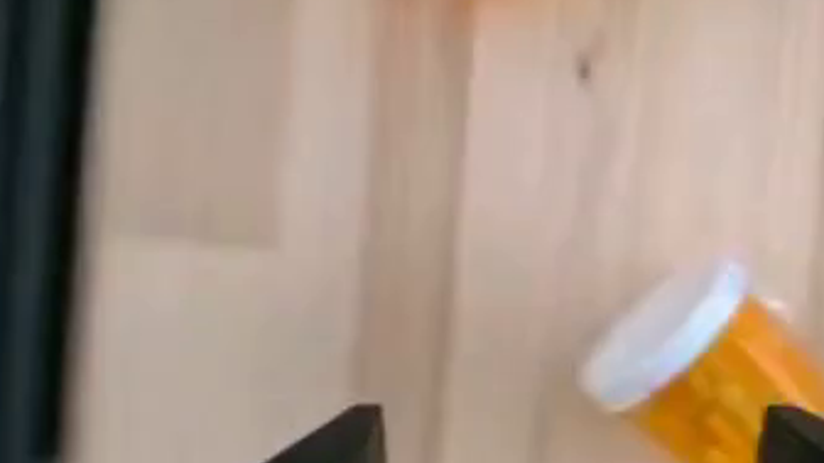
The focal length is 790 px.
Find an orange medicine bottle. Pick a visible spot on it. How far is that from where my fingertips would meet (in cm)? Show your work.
Where the fingertips would meet: pixel (566, 457), depth ≈ 10.9 cm
Orange medicine bottle: pixel (697, 358), depth ≈ 16.2 cm
Forward = object depth − fingertip depth = 16.2 − 10.9 = 5.3 cm
Right of the fingertips ≈ 3.2 cm
Down from the fingertips ≈ -1.1 cm
Total distance = √(forward² + right² + down²) = √(5.3² + 3.2² + (-1.1)²) = 6.3 cm
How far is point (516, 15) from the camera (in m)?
0.202
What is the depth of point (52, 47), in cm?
19.2
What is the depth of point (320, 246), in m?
0.200
